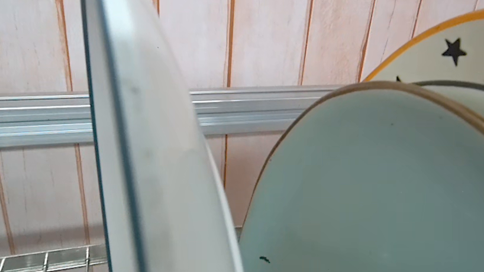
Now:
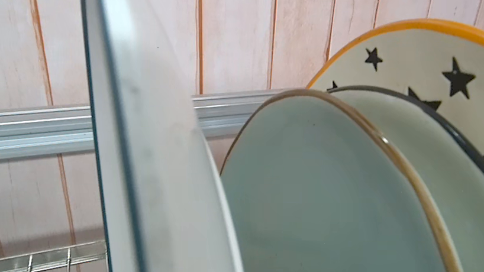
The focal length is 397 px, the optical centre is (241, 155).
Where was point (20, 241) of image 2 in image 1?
[31, 233]
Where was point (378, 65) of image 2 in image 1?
[460, 59]
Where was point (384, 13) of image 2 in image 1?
[427, 9]
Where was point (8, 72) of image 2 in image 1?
[27, 53]
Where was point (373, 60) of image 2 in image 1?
[453, 52]
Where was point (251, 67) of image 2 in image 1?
[283, 61]
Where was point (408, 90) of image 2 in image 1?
out of view
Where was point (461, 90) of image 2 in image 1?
out of view
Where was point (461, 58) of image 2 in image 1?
out of view
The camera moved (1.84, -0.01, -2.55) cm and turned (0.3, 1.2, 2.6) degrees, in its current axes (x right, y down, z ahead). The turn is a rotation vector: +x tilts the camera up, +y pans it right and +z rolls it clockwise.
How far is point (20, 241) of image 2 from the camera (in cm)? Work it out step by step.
In image 1: (31, 233)
Lens distortion: small, but non-square pixels can throw off triangulation
Depth ≈ 40.6 cm
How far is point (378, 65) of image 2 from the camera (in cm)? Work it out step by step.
In image 1: (460, 59)
Lens distortion: small, but non-square pixels can throw off triangulation
Depth ≈ 19.0 cm
